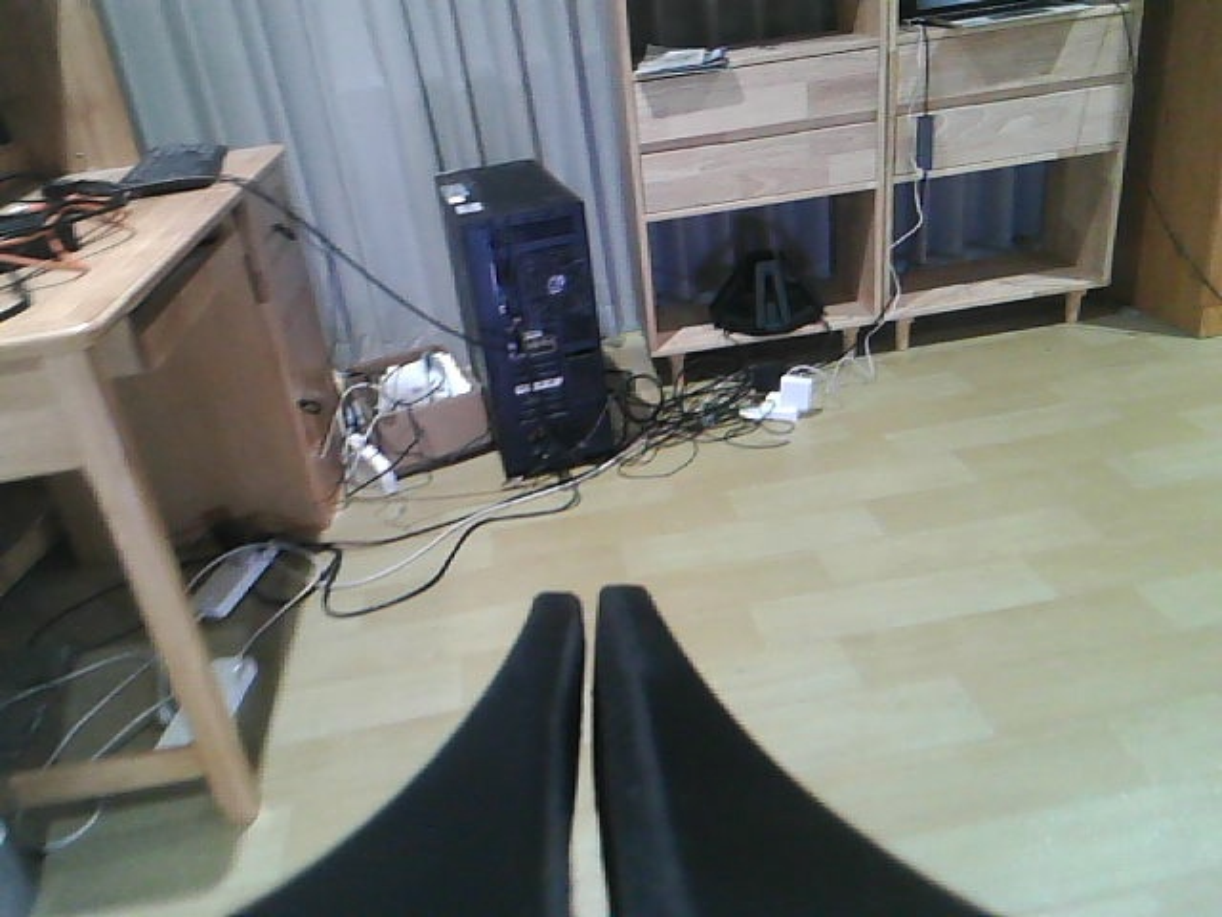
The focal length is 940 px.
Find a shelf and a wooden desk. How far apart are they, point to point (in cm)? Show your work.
Shelf: pixel (764, 172), depth ≈ 218.1 cm
Wooden desk: pixel (117, 289), depth ≈ 112.2 cm
Difference across the image ≈ 105.1 cm
Depth difference = 218.1 − 112.2 = 105.9 cm
Total distance = √(difference across the image² + depth difference²) = √(105.1² + 105.9²) = 149.2 cm
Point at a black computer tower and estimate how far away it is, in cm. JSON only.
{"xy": [527, 314], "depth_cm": 192.5}
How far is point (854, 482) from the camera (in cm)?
190.0
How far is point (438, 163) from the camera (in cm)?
247.0
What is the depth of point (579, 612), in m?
0.112
